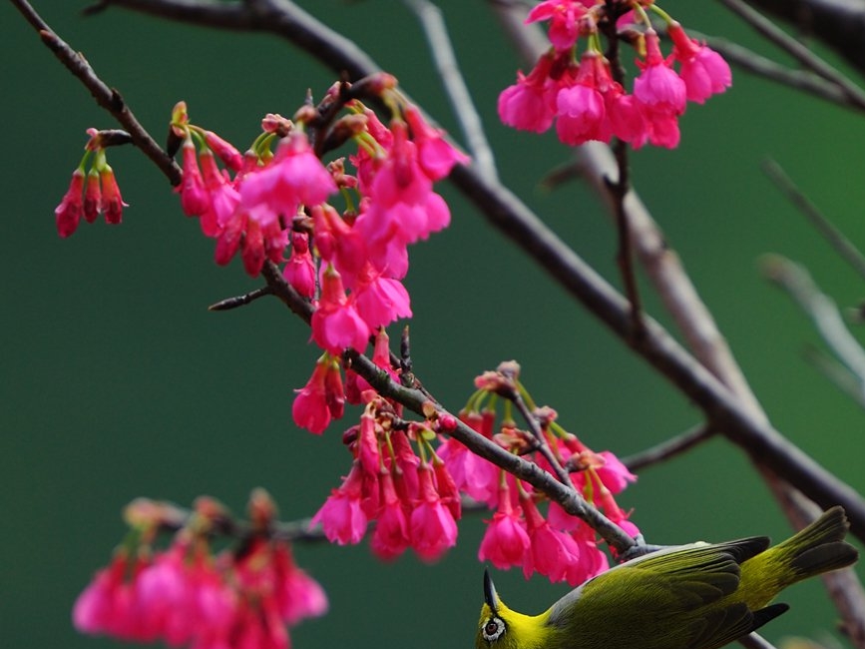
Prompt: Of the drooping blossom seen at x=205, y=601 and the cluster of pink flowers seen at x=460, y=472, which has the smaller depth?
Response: cluster of pink flowers

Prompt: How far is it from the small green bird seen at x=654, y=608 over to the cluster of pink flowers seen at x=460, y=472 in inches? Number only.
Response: 2.7

